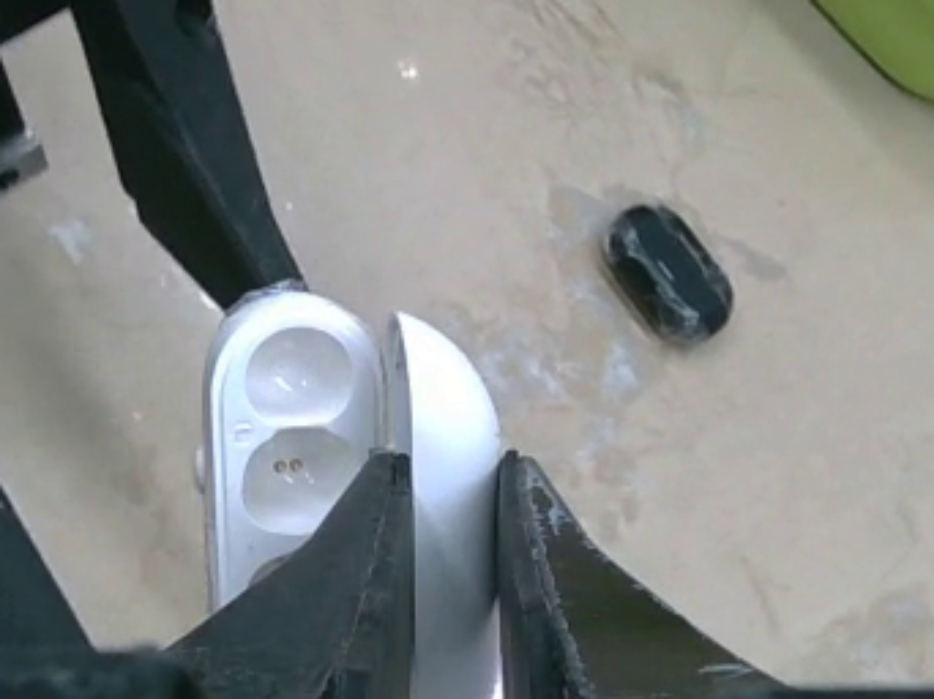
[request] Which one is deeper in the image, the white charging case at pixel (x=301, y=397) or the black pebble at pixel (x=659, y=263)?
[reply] The black pebble.
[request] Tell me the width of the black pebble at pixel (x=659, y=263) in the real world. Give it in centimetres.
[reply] 4.0 centimetres.
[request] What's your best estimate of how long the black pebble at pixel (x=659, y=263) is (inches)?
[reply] 2.6 inches.
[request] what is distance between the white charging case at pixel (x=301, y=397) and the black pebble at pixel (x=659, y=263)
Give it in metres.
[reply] 0.334 metres.
